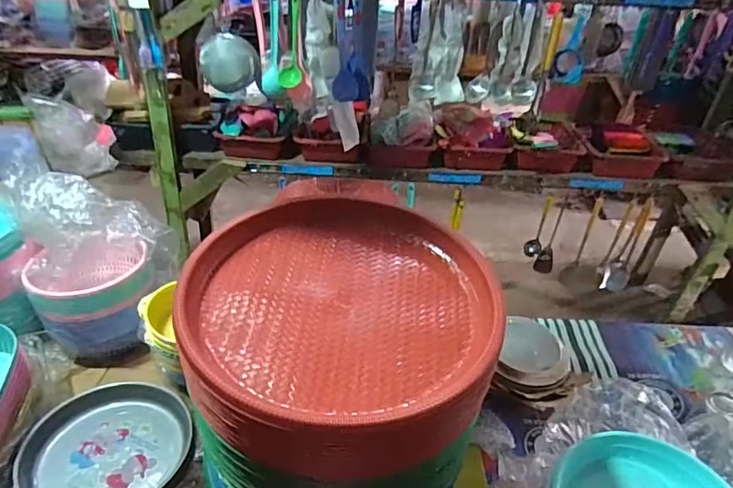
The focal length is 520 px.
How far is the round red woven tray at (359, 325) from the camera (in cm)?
64.2
